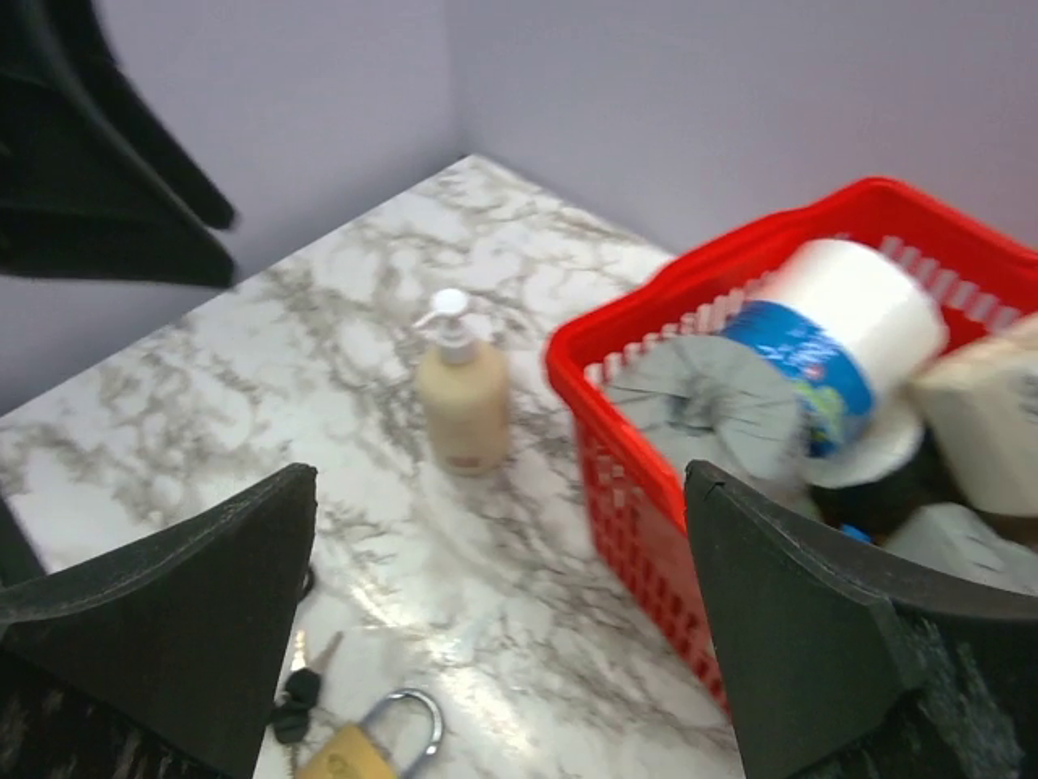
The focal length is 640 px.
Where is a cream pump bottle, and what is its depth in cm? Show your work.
Position in the image: (463, 372)
Endpoints: (416, 382), (508, 382)
Size in the image = 508 − 416 = 92 px
Real size ≈ 7.6 cm
Depth = focal length × real size / size in the image = 640 × 7.6 / 92 = 52.9 cm
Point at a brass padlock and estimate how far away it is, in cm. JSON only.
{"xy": [351, 755], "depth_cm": 43.6}
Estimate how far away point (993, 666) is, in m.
0.05
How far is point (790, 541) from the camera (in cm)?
9.5
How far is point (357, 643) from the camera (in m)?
0.50
